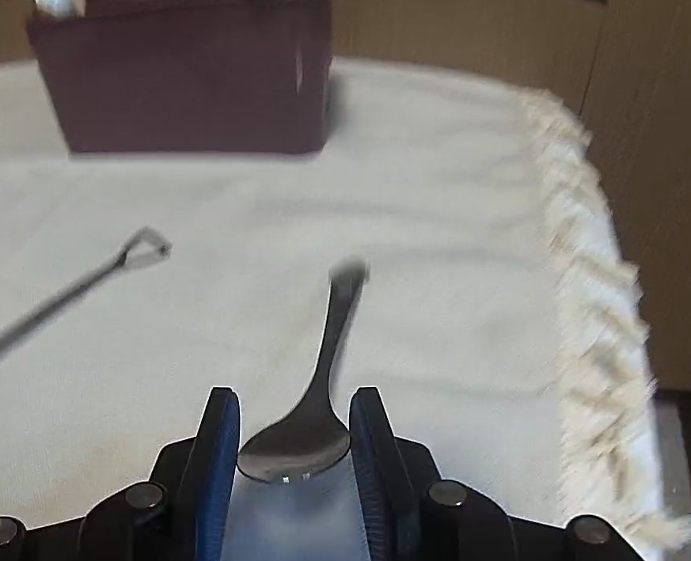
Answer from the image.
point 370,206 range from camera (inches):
10.1
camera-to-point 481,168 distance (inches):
11.2
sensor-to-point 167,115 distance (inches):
10.5
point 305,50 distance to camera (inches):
9.4
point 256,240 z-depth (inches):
9.3
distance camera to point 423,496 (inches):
3.1
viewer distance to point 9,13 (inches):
15.0
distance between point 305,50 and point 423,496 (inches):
8.9
